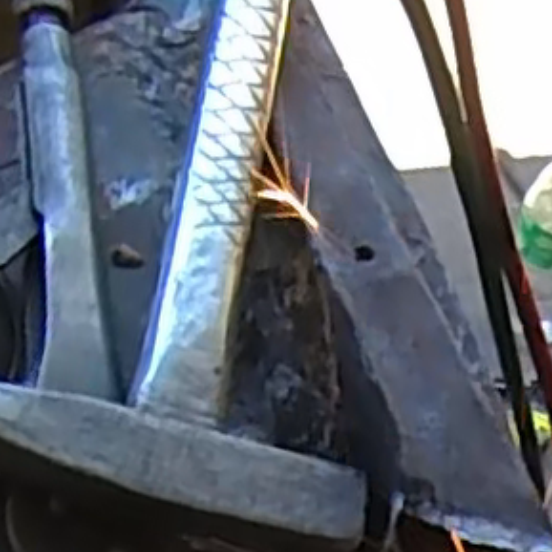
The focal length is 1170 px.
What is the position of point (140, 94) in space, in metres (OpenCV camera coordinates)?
(-0.042, -0.056, 0.365)

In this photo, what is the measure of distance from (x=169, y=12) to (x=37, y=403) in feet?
0.524

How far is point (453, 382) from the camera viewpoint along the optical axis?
29.0cm

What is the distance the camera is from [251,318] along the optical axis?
33.0 cm

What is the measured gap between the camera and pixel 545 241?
4.572 feet

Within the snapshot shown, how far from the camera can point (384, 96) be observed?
50.25 inches

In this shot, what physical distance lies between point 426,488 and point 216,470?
49 millimetres

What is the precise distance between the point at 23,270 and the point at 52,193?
2.3cm

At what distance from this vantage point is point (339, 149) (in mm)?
344

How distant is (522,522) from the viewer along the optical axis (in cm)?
26.9

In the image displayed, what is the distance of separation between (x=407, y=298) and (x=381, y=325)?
13 mm

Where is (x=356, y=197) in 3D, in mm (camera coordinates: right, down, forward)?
(23, -22, 330)

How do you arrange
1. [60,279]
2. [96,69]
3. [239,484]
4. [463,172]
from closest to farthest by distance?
[239,484]
[60,279]
[96,69]
[463,172]

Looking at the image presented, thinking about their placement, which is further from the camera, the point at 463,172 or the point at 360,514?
the point at 463,172

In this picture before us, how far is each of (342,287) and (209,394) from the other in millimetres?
45

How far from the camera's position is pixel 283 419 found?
32.0cm

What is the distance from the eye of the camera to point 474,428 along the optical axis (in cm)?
28.4

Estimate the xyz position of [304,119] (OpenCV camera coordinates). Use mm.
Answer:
(9, -47, 348)

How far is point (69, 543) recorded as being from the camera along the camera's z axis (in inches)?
11.09

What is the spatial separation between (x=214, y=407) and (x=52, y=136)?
9.5 cm

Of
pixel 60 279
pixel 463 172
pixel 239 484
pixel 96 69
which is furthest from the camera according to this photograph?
pixel 463 172

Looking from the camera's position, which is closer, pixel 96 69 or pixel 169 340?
pixel 169 340
